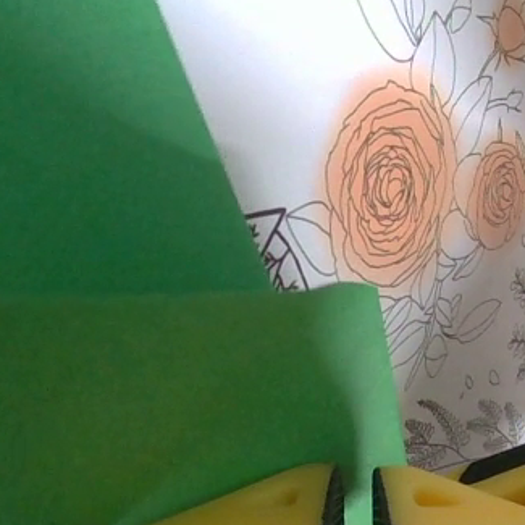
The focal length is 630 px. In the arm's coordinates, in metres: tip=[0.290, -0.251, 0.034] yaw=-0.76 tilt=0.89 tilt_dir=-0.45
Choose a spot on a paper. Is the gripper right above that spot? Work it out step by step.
Paper: pixel (20, 294)
Spot straight below the gripper: (351, 489)
Gap right in the image ≈ -0.041 m
Gap up in the image ≈ 0.039 m
Image right, in the arm's axes = (cos(yaw), sin(yaw)) = (cos(-0.76), sin(-0.76)) = (0.725, -0.689)
Image up, in the arm's axes = (-sin(yaw), cos(yaw)) = (0.689, 0.725)
Move = gap right * image right + gap up * image up = -0.041 * (0.725, -0.689) + 0.039 * (0.689, 0.725) = (-0.003, 0.057) m
Target = tip + move = (0.290, -0.251) + (-0.003, 0.057) = (0.287, -0.194) m
Length of the move = sqrt((-0.003)^2 + 0.057^2) = 0.057 m
Lined up (within 0.02 m)? 0.057 >= 0.02, so no
